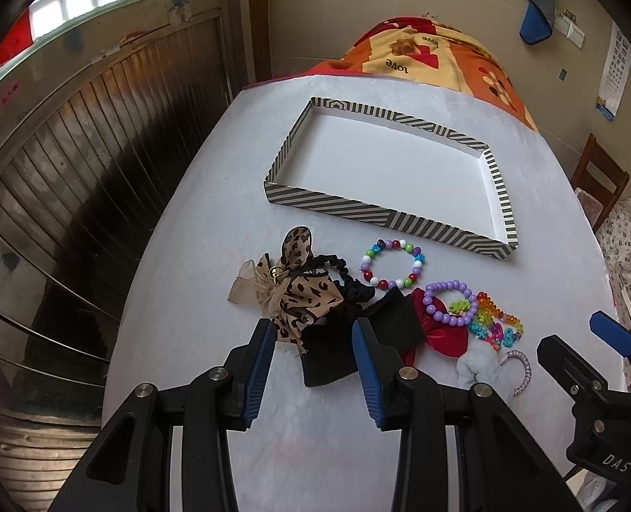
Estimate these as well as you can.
Camera-to-shallow striped box lid at 343,207 range, in centimetres? A rough figure will do. Digits only.
28

Camera-to-leopard bow scrunchie at 302,293 range, in centimetres? A rough figure will do. Digits only.
17

Camera-to-red bow at 438,334 range, in centimetres? A rough figure will do. Digits only.
21

Camera-to-surface at 266,454 range, in centimetres? A rough figure will do. Digits only.
17

Camera-to-surface at 173,239 range, in centimetres? A rough figure will do. Digits only.
28

Camera-to-surface at 488,283 range, in centimetres? A rough figure will do. Digits only.
26

Compute the norm of the vector from the surface at 488,283 to the leopard bow scrunchie at 302,293. In centimetres, please. A rough figure will do. Digits only.
24

If you measured straight from the shallow striped box lid at 343,207 to the red bow at 438,334 with a ruler, what would you get, in centimetres? A rough figure will do. Digits only.
17

